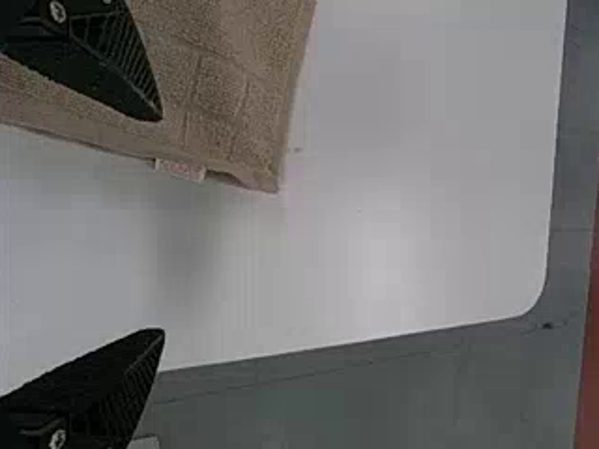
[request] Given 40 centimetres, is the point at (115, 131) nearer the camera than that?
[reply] yes
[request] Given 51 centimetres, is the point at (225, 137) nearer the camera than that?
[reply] yes
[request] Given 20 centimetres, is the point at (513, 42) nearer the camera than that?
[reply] no
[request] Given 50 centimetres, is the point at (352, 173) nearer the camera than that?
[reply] yes
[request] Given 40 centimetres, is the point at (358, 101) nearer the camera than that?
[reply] yes
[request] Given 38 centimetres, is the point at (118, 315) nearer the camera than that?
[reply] yes
